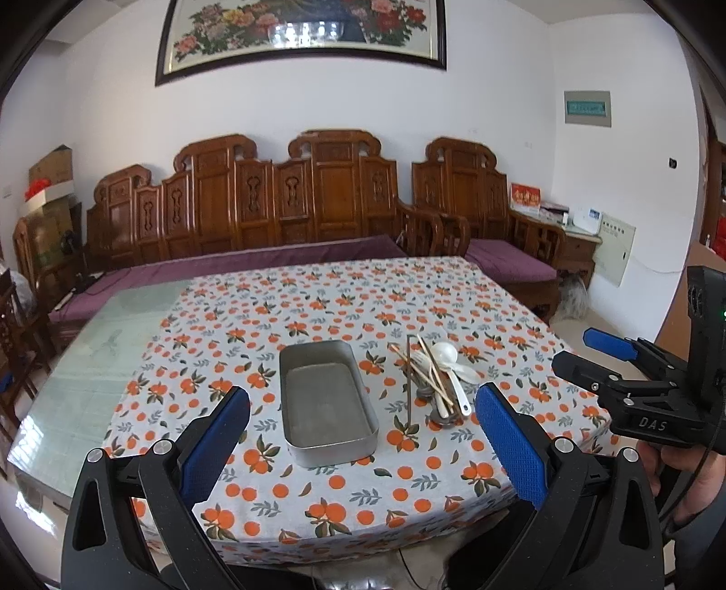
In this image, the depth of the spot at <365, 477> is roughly thirty-two centimetres.
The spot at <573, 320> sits one hundred fifty-five centimetres from the camera.
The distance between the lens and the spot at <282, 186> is one hundred thirty-nine centimetres.
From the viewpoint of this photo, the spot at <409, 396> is forty-four centimetres away.
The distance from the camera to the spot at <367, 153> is one hundred forty-four centimetres.
